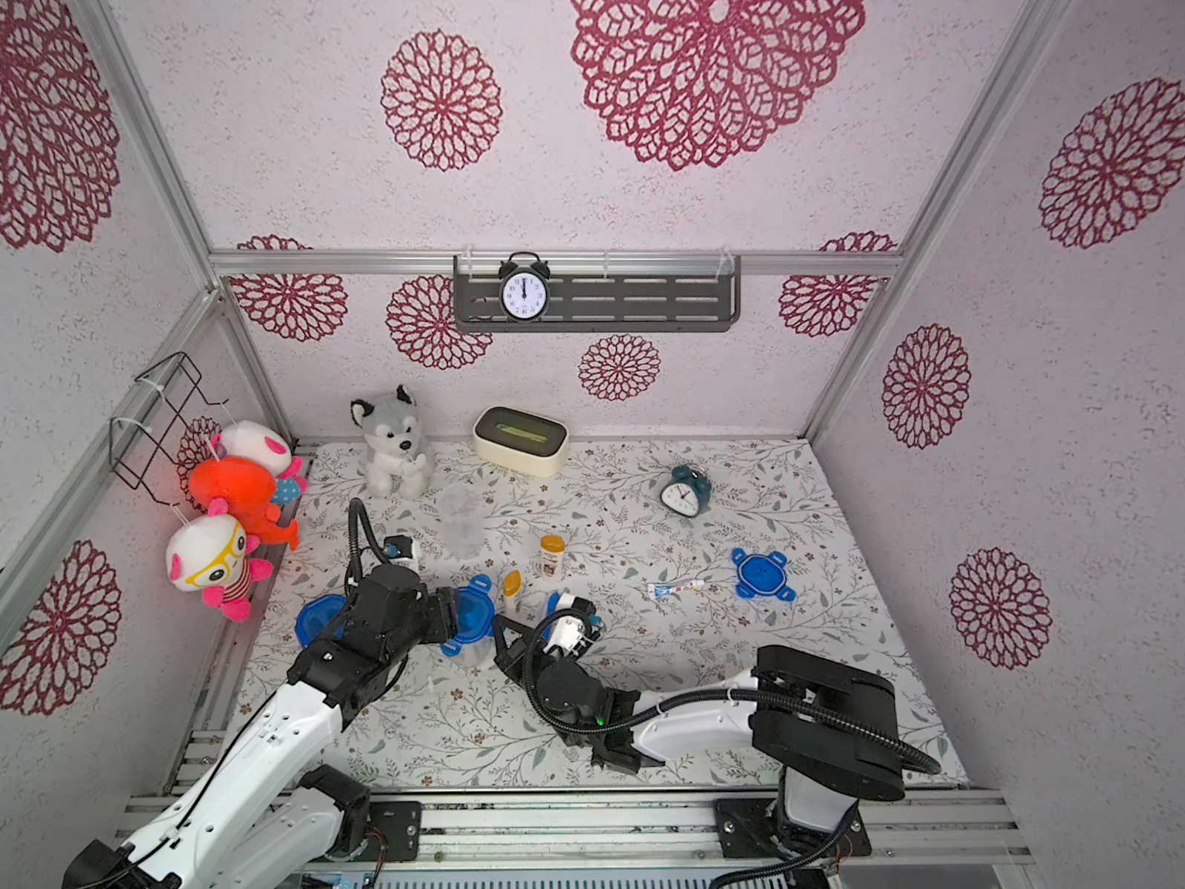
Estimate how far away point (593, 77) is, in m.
0.76
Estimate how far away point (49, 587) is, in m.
0.66
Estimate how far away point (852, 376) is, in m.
1.12
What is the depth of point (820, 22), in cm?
71.8
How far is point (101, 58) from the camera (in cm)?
71.4
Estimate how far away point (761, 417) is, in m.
1.25
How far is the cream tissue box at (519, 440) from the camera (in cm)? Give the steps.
True span ~ 21.4 cm
Edges: (471, 429), (567, 452)
Span in pixels = sqrt((567 - 471)**2 + (452 - 429)**2) = 99 px
Focal length ~ 550 px
Distance = focal length * true span / span in pixels = 550 * 21.4 / 99 = 118.9 cm
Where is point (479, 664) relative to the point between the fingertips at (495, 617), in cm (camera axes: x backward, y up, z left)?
-10.3, -10.1, 3.1
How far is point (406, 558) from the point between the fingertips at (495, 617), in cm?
17.1
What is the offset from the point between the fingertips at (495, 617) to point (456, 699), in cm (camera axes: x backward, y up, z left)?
-7.1, -14.7, 6.5
